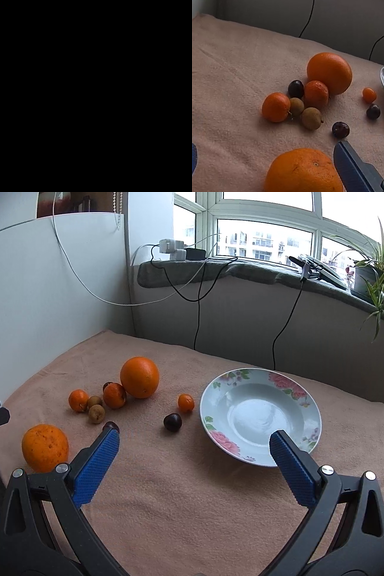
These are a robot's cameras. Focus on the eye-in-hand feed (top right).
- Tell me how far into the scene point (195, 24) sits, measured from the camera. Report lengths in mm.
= 372
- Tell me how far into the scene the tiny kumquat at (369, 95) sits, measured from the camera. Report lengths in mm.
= 334
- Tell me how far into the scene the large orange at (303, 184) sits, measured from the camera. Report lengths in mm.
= 146
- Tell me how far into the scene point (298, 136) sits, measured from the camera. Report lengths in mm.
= 245
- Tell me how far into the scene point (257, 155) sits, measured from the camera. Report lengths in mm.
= 211
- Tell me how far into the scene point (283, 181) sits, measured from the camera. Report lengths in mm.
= 150
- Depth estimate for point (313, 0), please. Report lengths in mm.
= 507
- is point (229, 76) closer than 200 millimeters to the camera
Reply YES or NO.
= NO
